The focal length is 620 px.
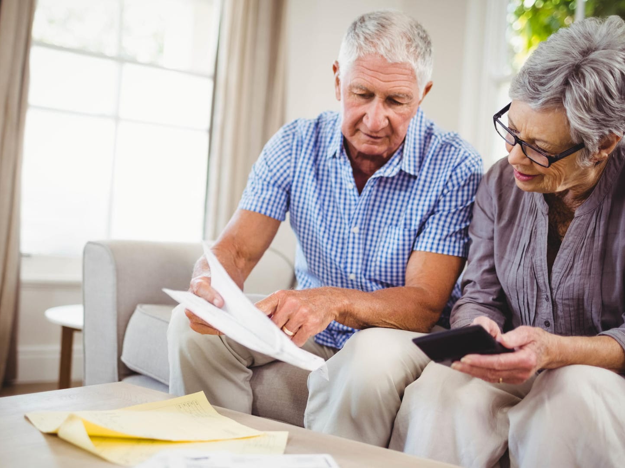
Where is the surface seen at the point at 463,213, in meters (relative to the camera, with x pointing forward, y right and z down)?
(1.50, 0.36, -0.05)

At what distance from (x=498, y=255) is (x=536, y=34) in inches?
95.8

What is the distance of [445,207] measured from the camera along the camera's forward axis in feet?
4.91

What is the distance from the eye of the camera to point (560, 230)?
1284mm

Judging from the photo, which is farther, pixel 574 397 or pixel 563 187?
pixel 563 187

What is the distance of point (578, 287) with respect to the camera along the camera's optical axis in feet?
3.93

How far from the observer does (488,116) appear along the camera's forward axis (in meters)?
3.64

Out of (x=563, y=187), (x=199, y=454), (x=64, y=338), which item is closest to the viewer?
(x=199, y=454)

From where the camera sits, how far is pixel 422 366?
1206 millimetres

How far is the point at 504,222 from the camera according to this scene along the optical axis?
1.33 m

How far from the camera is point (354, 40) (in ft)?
4.98

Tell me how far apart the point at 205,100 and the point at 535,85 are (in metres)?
2.56

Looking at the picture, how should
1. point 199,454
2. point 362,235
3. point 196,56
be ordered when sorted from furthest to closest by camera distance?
point 196,56 > point 362,235 > point 199,454

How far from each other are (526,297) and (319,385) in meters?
0.46

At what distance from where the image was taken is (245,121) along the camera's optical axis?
131 inches

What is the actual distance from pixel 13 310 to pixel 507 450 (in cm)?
234

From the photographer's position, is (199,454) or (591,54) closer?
(199,454)

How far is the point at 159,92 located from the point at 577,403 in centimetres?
285

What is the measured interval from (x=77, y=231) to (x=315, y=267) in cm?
188

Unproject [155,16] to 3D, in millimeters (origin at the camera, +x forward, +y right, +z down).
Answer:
(3260, -841, -1165)

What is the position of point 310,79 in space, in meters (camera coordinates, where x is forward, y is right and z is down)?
(3.65, -0.01, -0.92)

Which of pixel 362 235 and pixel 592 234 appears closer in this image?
pixel 592 234

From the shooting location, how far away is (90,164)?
10.2 ft
